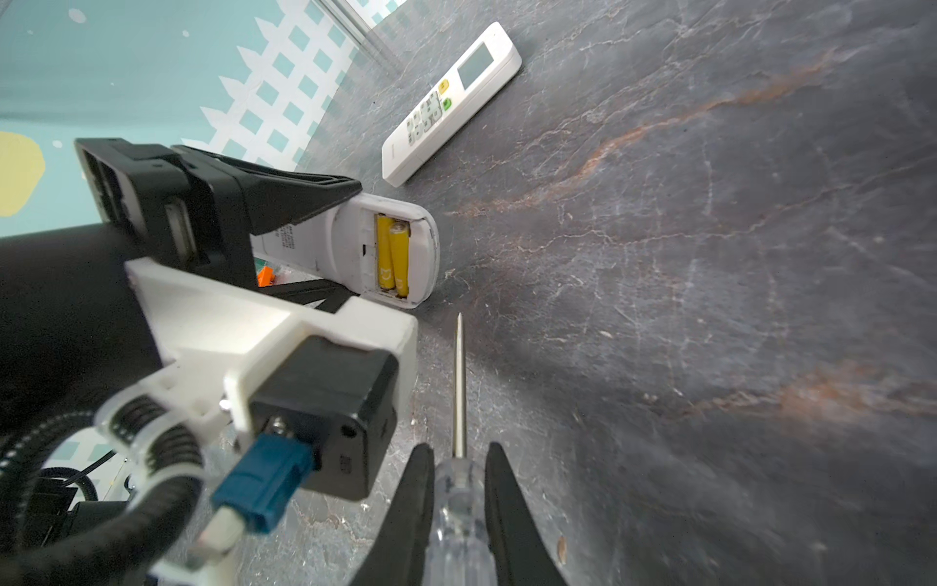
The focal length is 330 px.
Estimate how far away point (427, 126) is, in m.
0.248
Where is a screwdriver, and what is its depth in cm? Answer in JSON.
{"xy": [460, 560], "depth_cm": 5.9}
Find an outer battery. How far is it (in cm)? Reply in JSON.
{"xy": [398, 230], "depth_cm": 17.7}
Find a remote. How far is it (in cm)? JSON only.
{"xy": [486, 66], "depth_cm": 22.5}
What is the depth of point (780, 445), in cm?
8.4
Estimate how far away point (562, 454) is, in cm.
11.6
